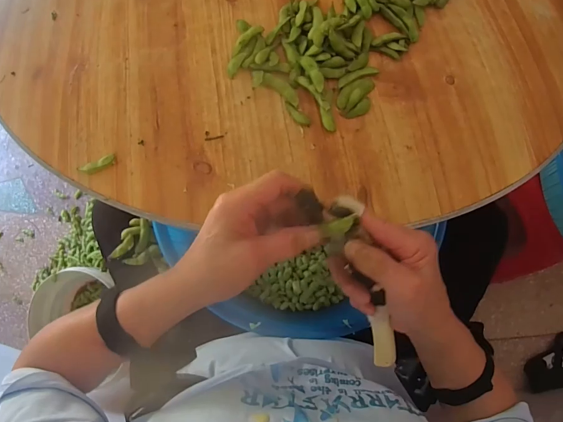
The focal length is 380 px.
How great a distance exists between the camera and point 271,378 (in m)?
0.33

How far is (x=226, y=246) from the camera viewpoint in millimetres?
274

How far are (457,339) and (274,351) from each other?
20.2 cm

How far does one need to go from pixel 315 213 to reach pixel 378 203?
0.317 ft

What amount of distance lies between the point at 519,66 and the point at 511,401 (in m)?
0.41

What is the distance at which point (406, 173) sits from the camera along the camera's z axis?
37.9cm

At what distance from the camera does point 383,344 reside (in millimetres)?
345

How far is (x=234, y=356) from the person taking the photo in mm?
415

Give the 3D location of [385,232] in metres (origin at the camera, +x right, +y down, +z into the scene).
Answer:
(0.080, 0.017, 0.290)

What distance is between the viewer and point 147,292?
29.0 cm

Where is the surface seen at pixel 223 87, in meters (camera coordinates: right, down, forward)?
(-0.062, -0.133, 0.396)

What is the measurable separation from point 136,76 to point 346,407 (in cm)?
40.3

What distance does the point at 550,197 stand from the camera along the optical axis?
59.7cm

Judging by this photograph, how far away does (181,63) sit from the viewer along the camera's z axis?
0.40 meters

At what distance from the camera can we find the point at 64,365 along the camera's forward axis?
27.9 centimetres

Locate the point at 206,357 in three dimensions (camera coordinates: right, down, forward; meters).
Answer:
(-0.089, 0.178, 0.436)

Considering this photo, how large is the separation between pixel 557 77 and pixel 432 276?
37.2cm
